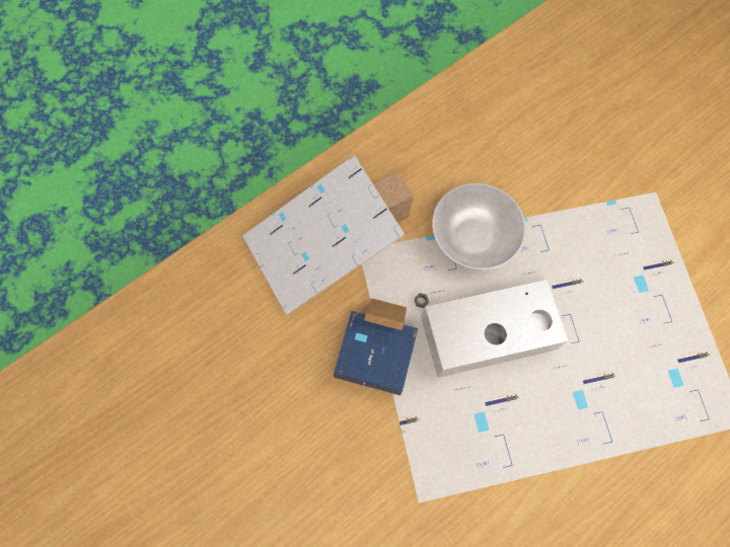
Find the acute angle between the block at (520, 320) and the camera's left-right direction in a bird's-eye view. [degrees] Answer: 14°
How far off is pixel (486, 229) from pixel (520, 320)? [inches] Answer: 6.8 inches
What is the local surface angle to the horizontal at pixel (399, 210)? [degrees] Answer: 90°
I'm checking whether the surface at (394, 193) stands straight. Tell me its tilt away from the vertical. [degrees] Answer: 90°
